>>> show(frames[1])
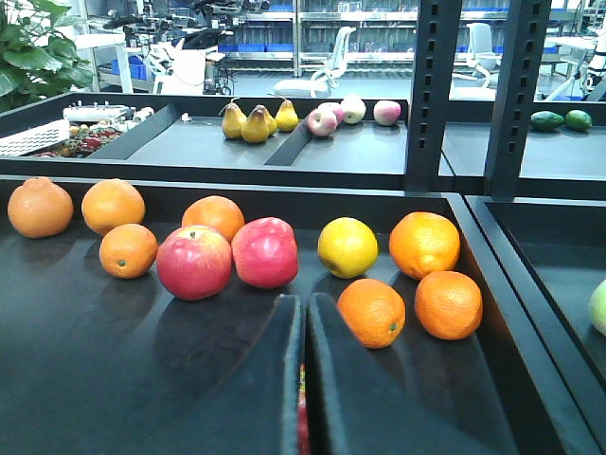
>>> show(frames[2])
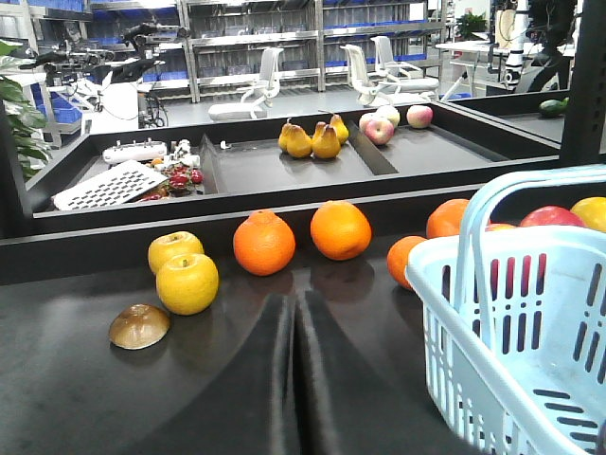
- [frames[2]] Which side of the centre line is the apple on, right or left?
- Right
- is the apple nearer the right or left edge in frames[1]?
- Left
